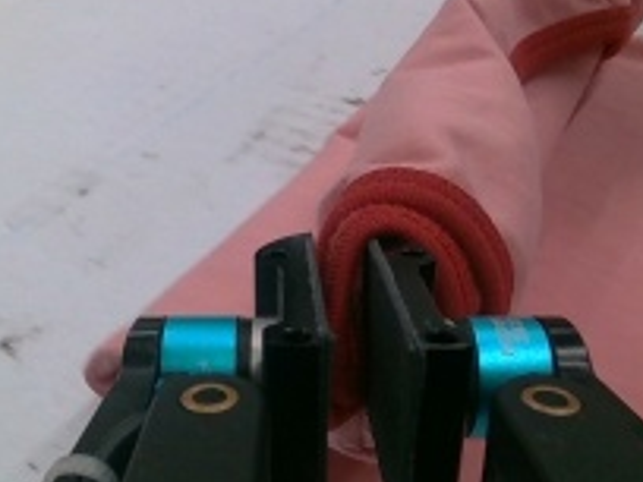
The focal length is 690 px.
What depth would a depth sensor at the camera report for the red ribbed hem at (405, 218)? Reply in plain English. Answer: I'd say 11.9 cm.
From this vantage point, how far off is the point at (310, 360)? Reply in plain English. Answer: It's about 8.1 cm away.
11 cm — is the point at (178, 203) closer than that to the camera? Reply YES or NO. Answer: NO
